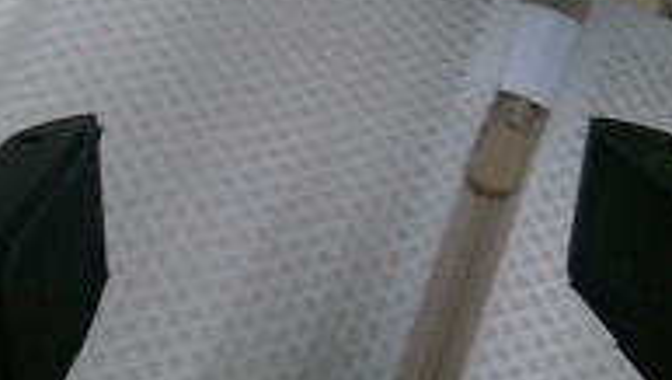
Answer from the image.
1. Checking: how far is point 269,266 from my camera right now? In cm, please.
Point 269,266 sits about 15.9 centimetres away.
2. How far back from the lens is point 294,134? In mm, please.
Close to 170 millimetres.
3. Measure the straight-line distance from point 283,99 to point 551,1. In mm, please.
Close to 75 millimetres.
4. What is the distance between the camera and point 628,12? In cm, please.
Depth: 19.6 centimetres.
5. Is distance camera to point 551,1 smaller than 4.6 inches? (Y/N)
N
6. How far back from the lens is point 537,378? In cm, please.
Depth: 16.0 centimetres.
